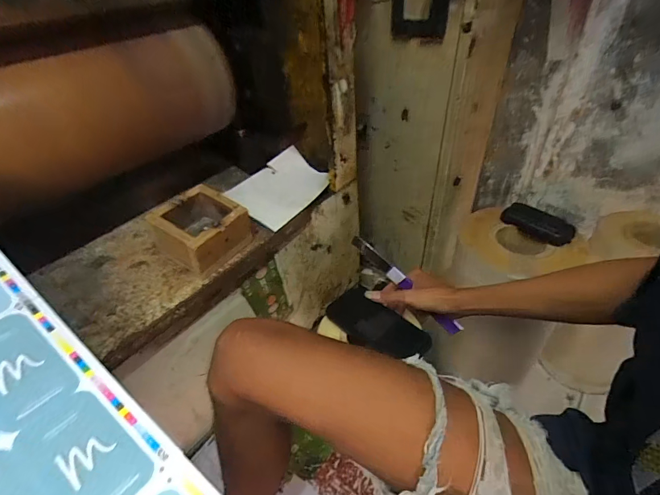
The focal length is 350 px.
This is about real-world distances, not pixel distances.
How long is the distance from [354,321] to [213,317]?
26.0 cm

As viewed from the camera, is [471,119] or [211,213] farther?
[471,119]

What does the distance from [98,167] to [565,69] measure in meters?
1.021

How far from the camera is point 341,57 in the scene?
0.644 meters

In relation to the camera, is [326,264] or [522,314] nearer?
[522,314]

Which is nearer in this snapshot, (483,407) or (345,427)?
(345,427)

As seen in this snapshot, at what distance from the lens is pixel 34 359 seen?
288 millimetres

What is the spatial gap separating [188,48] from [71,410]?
1.751ft

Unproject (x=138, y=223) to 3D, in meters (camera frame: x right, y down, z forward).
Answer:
(-0.362, -0.046, 0.669)

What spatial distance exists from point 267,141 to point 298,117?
0.123m

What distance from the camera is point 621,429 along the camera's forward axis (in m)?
0.298

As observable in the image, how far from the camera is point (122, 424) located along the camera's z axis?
0.894ft

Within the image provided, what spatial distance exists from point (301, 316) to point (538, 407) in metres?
0.635

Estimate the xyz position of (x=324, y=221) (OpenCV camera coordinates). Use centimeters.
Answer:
(-1.2, -5.8, 79.1)

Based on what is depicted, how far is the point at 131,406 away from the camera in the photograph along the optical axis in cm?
28.3

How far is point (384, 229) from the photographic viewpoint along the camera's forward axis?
1087 mm

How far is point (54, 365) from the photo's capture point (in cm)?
28.8

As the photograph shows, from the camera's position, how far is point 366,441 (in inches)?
12.59

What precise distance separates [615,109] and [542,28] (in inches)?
9.79

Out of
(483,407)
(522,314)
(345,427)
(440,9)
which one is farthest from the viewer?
(440,9)

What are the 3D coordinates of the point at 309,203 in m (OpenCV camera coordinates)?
(-0.043, -0.092, 0.739)

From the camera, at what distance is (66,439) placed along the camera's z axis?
25.9 cm

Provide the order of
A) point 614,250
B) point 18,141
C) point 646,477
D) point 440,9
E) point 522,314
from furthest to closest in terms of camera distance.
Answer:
point 440,9, point 614,250, point 18,141, point 522,314, point 646,477
